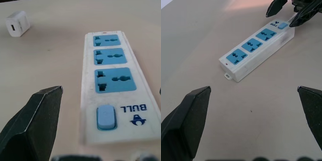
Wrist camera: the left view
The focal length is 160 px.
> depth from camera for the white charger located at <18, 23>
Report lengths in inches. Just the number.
12.0
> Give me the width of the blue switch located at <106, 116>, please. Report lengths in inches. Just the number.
0.5
